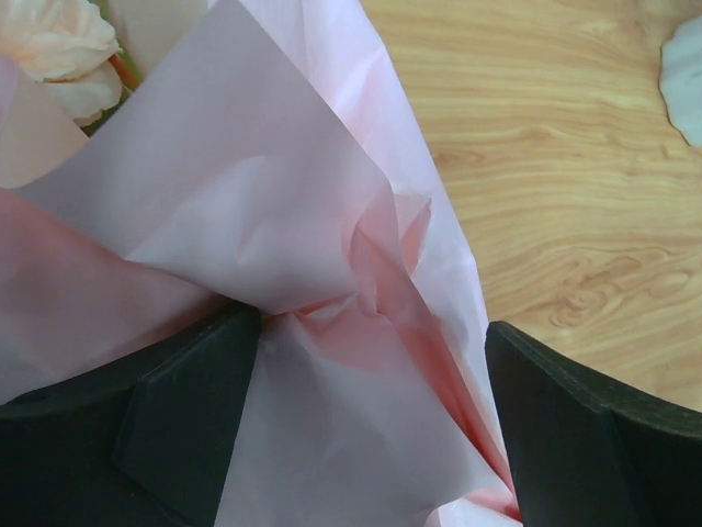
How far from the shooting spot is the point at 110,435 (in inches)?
2.89

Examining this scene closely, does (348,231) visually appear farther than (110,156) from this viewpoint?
Yes

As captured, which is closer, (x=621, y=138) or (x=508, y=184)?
(x=508, y=184)

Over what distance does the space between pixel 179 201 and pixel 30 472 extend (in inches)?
3.11

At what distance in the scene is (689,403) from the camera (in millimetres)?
288

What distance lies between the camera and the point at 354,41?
158mm

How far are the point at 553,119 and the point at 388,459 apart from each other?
7.73 inches

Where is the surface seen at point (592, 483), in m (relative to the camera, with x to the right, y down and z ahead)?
(0.040, 0.037, 0.077)

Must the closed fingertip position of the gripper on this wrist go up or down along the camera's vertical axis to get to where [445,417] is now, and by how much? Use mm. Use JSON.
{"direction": "down", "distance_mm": 27}

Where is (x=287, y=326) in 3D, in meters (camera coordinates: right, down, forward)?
(-0.019, 0.019, 0.142)

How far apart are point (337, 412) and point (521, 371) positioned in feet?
0.178

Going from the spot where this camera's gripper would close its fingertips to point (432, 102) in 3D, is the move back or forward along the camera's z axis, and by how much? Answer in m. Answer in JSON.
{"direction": "forward", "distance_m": 0.062}

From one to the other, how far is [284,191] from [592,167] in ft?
0.654

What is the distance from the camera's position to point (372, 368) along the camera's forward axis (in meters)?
0.141

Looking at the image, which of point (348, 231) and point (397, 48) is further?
point (397, 48)

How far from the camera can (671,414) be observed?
74mm

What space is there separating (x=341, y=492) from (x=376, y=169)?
0.097 m

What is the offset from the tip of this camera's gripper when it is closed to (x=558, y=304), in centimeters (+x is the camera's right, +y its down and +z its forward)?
(10.4, 0.1, 9.1)

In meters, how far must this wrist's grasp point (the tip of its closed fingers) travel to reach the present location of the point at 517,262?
0.113

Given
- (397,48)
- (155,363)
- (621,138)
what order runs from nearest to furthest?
(155,363), (397,48), (621,138)

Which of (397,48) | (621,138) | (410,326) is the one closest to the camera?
(410,326)

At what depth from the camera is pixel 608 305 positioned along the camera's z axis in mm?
258

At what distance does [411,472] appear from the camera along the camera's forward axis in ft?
0.455

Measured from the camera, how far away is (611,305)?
259 mm

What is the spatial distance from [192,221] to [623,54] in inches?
10.94

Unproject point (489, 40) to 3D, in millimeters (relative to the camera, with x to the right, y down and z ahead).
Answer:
(68, -109, 229)

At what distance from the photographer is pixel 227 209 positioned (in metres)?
0.127
